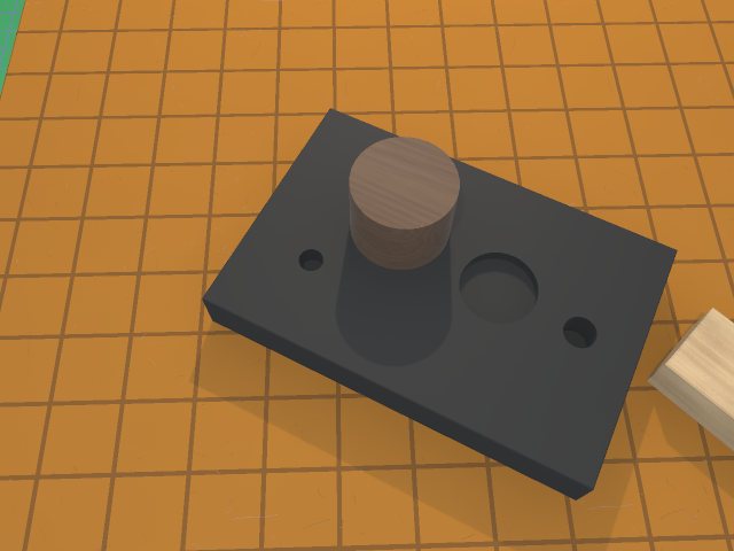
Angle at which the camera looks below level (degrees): 63°
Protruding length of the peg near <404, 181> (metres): 0.040 m
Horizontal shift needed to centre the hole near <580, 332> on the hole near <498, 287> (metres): 0.044 m
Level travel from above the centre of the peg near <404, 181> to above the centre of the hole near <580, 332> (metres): 0.104 m
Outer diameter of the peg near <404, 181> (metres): 0.052 m
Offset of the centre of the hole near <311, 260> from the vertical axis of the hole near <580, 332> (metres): 0.137 m
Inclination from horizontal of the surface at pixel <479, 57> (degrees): 0°
